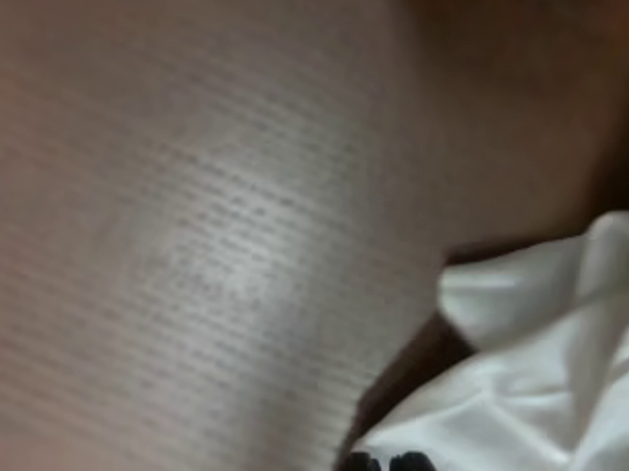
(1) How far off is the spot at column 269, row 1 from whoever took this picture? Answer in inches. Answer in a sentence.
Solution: Looking through the camera, the spot at column 269, row 1 is about 6.6 in away.
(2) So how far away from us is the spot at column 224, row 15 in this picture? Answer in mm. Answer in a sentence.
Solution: The estimated depth of the spot at column 224, row 15 from the camera is 171 mm.
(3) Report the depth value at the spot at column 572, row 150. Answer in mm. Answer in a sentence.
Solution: The depth of the spot at column 572, row 150 is 172 mm.
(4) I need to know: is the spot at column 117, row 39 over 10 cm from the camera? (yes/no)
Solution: yes
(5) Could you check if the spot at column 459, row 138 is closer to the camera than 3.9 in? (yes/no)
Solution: no
